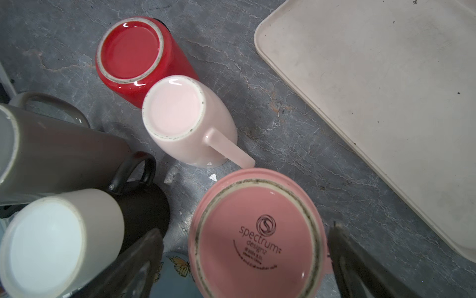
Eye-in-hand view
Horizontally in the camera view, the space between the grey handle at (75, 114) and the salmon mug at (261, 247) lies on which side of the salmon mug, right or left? left
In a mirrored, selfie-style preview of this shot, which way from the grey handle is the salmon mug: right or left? left
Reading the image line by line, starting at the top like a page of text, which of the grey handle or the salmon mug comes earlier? the grey handle
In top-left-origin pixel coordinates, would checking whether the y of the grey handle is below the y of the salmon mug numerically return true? yes
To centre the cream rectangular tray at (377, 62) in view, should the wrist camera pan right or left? right
